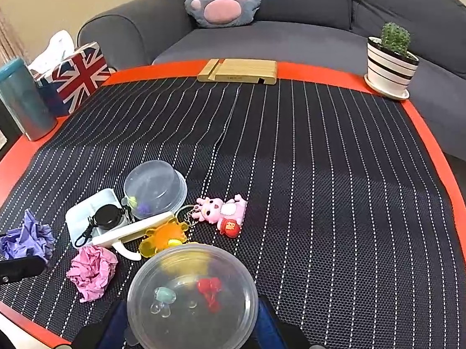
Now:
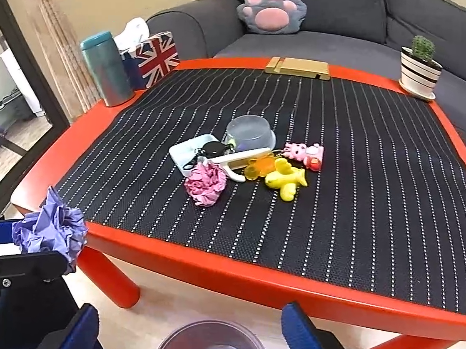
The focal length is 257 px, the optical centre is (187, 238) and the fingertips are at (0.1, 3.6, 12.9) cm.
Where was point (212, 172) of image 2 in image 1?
[93, 261]
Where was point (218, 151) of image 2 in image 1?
[113, 219]
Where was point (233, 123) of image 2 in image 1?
[132, 175]
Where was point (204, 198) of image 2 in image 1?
[88, 293]
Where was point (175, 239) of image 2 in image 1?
[67, 335]
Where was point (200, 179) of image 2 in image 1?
[78, 274]
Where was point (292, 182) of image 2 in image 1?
[196, 261]
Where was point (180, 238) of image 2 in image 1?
[72, 334]
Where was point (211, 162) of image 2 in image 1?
[94, 244]
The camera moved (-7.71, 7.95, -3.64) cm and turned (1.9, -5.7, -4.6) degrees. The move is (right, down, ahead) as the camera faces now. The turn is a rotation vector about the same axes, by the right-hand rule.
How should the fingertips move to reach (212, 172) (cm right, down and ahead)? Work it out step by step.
Same point in image 1: (93, 261)
Lens distortion: small
With the camera's turn undone = (93, 261) rotated by (-1.9, 5.7, 4.6) degrees = (119, 262)
Parallax in x = 119 − 212 = -93 px
Pixels from centre = 119 − 187 = -68 px
Depth = (focal length × move right − pixels from centre × move ahead) / parallax = (257 × (-7.71) − (-68) × (-3.64)) / (-93) = (-1981.47 − 247.52) / (-93) = -2228.99 / (-93) = 24.0 cm
Right of the camera ≈ 2.3 cm
Down from the camera ≈ -6.4 cm
Offset = (right, down, depth) − fingertips = (2.3, -6.4, 24.0) − (0.1, 3.6, 12.9) = (2.2, -10.0, 11.1) cm
Would the fingertips close on that exact spot? no
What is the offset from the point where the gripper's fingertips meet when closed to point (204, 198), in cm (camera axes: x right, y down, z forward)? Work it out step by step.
Same point in image 1: (88, 293)
Lens distortion: small
With the camera's turn undone = (88, 293) rotated by (-1.9, 5.7, 4.6) degrees = (112, 293)
Parallax in y = 293 − 198 = 95 px
Pixels from centre = 293 − 238 = 55 px
Depth = (focal length × move down − pixels from centre × move ahead) / parallax = (257 × 7.95 − 55 × (-3.64)) / 95 = (2043.15 − (-200.2)) / 95 = 2243.35 / 95 = 23.6 cm
Right of the camera = (x − centre x) × depth / focal length = (204 − 187) × 23.6 / 257 = 1.6 cm
Down from the camera = (y − centre y) × depth / focal length = (198 − 238) × 23.6 / 257 = -3.7 cm
Offset = (right, down, depth) − fingertips = (1.6, -3.7, 23.6) − (0.1, 3.6, 12.9) = (1.5, -7.3, 10.7) cm
Would the fingertips close on that exact spot? no
